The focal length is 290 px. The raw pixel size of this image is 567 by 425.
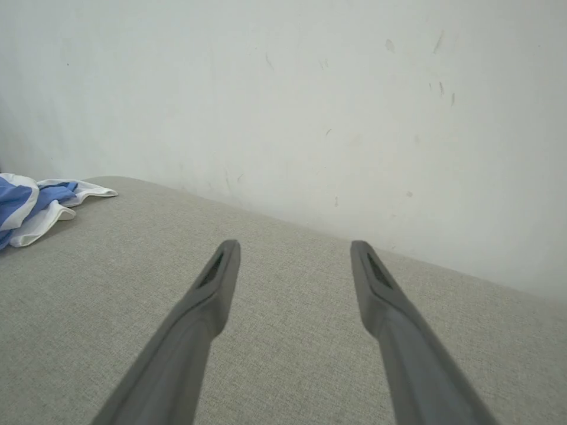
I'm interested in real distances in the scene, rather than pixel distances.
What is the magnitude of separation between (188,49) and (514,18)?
52.7 centimetres

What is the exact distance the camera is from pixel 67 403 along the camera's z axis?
206mm

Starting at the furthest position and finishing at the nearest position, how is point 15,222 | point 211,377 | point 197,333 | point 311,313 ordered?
point 15,222 > point 311,313 > point 211,377 > point 197,333

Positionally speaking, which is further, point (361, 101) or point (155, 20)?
point (155, 20)

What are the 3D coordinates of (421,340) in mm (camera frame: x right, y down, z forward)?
(32, 30, 65)

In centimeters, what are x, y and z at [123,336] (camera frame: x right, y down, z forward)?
(-13.7, 10.7, 25.2)

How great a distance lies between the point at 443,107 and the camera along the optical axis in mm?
389

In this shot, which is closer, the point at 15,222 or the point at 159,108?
the point at 15,222

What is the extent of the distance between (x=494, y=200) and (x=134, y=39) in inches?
29.58

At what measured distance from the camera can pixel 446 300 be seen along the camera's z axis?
12.15 inches

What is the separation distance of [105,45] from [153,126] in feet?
0.680

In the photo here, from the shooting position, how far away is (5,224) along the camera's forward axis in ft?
1.227

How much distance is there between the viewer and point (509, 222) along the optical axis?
40.7 cm

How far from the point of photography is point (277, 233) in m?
0.423

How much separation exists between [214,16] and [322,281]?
1.598 ft

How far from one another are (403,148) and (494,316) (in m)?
0.259

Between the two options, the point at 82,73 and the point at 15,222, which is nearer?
the point at 15,222

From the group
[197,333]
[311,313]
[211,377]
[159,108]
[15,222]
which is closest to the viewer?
[197,333]

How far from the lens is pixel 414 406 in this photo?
0.185ft

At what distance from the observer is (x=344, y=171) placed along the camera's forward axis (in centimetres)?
51.0

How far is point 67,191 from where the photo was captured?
46.9 cm

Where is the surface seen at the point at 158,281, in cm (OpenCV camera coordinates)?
(-13.2, 7.3, 31.2)

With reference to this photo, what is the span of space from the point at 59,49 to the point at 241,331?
0.933 m
